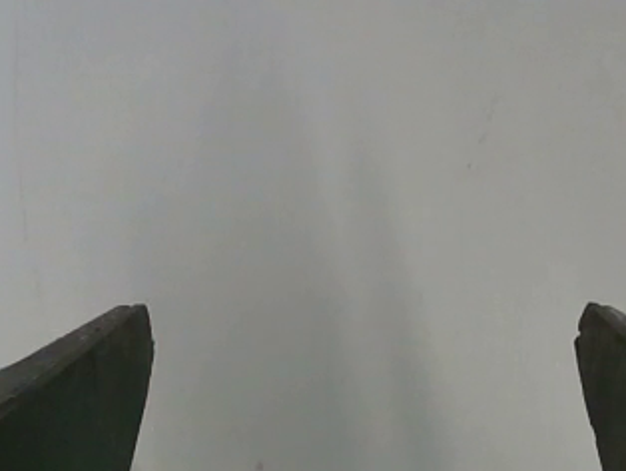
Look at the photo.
Question: What's the additional depth of the point at <78, 6> compared with the point at <242, 172> in centimeters? Number only.
Answer: 8.3

Question: how far the point at <78, 6> from the point at <220, 266>
Give it in centimeters. Number only.
Answer: 24.1

Question: What distance separates the point at <114, 106> from the camera in centimeters? Number only.
Answer: 54.8

Question: Would the point at <417, 454> be more than 60 cm from the camera in this shot?
Answer: no

Question: Tell me how far into the scene the point at <248, 410> sits, measured from the camera. Give it in centimeters. Number only.
Answer: 45.3

